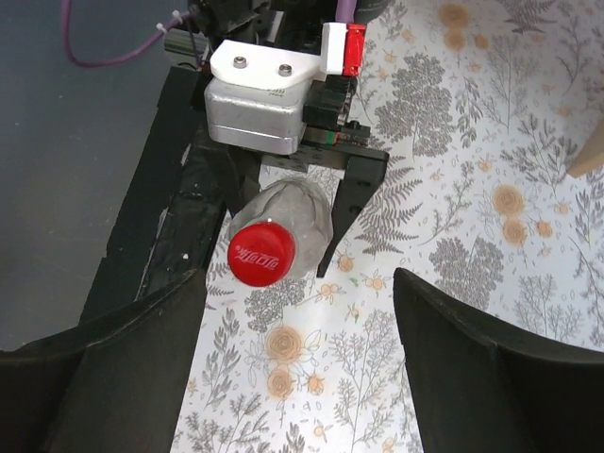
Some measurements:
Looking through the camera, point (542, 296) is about 43.5 cm away.
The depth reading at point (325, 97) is 15.4 cm.
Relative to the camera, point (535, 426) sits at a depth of 6.1 cm.
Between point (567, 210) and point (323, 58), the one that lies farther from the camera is point (567, 210).
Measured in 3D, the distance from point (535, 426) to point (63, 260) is 49.3 cm.
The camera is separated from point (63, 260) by 43.5 cm.
